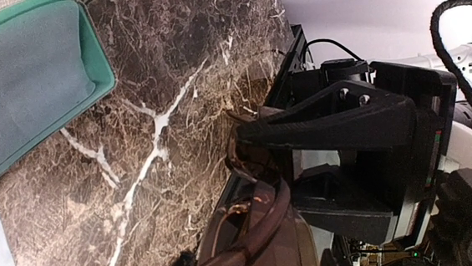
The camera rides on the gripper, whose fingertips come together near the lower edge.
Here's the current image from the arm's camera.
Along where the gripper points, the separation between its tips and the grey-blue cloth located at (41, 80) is 7.0 cm.
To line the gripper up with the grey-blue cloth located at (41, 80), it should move 13.0 cm left and 4.9 cm up.
